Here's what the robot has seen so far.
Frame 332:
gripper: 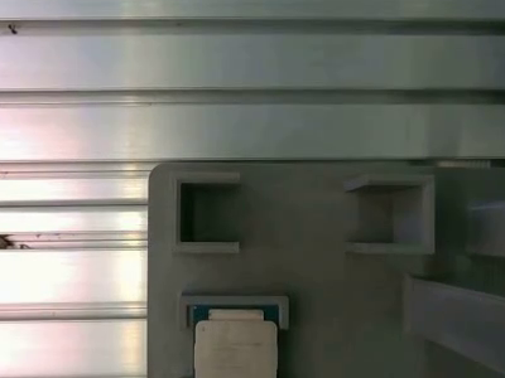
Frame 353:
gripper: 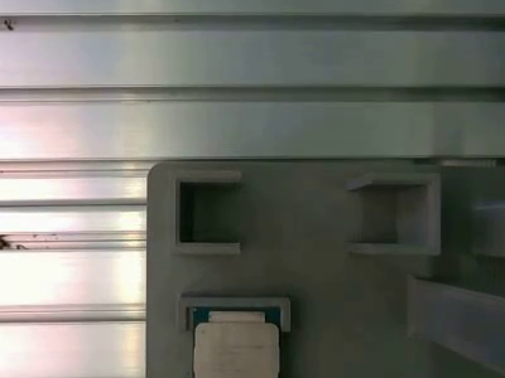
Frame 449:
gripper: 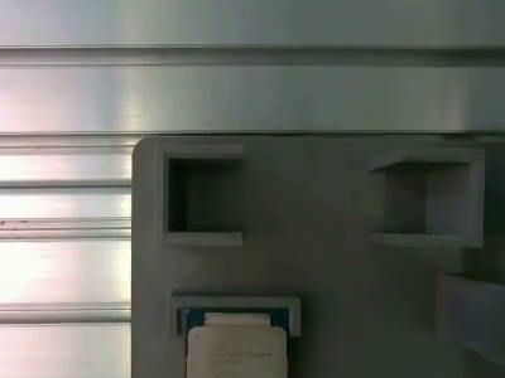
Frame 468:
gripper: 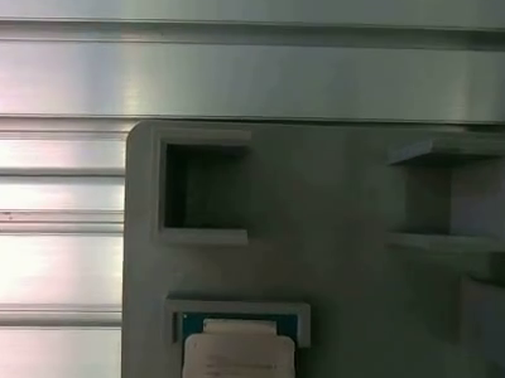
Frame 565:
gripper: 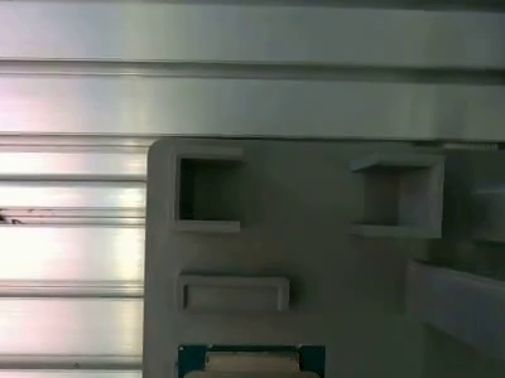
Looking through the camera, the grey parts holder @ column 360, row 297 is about 27cm away.
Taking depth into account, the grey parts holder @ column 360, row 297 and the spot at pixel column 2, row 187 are 20cm apart.
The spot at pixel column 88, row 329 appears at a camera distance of 26cm.
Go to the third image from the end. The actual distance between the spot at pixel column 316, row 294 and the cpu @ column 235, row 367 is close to 5cm.
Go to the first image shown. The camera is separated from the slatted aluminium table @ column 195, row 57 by 28cm.
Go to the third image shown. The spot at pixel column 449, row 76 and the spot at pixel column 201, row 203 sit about 13cm from each other.
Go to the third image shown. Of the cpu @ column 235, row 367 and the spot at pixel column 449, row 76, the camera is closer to the cpu @ column 235, row 367.
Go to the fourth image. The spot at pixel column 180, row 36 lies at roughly 21cm from the camera.
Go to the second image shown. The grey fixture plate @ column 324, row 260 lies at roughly 27cm from the camera.
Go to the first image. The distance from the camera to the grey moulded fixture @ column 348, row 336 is 27cm.
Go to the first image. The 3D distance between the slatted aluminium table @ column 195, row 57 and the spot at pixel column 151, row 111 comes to 4cm.
